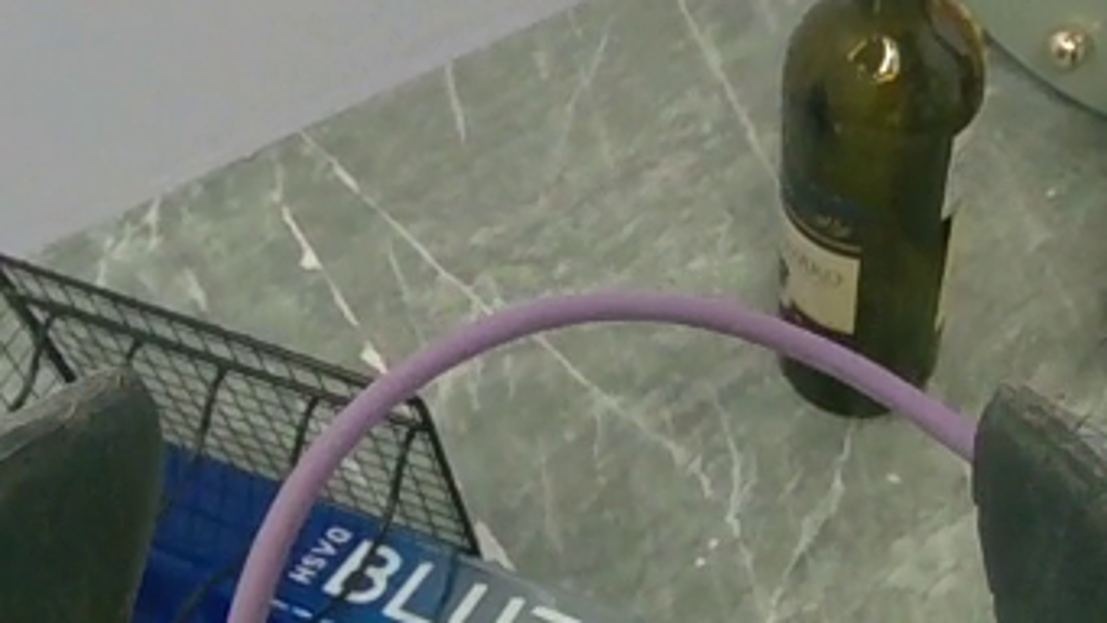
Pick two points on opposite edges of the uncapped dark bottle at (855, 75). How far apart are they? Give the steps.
Actual size: about 7.3 cm
Edges: (783, 62), (981, 98)
Size in pixels = sqrt((981 - 783)^2 + (98 - 62)^2) = 201 px
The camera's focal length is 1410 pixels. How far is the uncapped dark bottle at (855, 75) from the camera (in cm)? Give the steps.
Distance from the camera = focal length * actual size / size in pixels = 1410 * 7.3 / 201 = 51.2 cm
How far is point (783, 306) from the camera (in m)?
0.621
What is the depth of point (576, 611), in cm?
51.0
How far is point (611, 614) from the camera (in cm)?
51.0
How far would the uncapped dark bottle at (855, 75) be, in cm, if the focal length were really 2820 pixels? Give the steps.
Distance from the camera = focal length * actual size / size in pixels = 2820 * 7.3 / 201 = 102.4 cm
